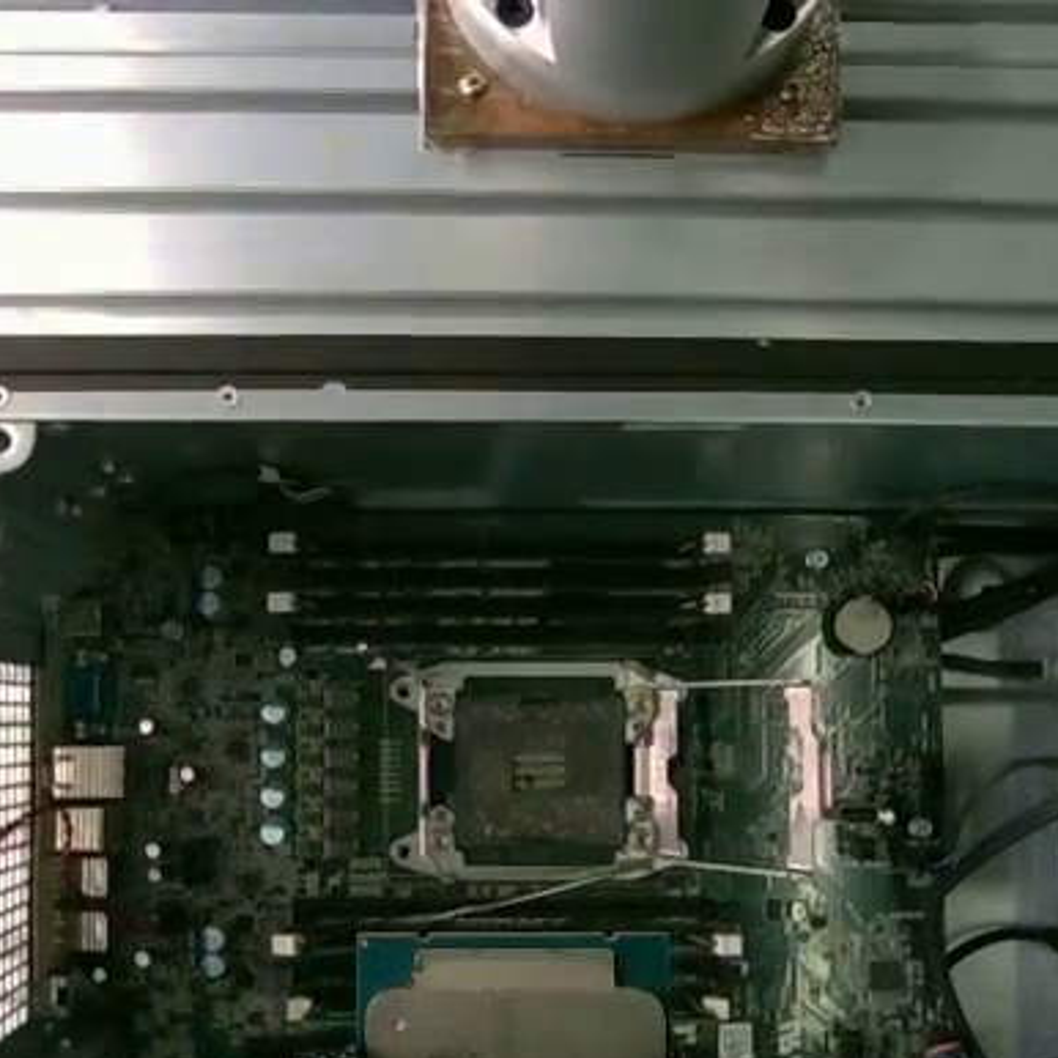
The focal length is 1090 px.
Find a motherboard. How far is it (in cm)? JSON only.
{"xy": [396, 724], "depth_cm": 38.0}
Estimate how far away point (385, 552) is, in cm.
38.1
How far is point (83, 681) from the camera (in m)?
0.372
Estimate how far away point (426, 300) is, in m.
0.410
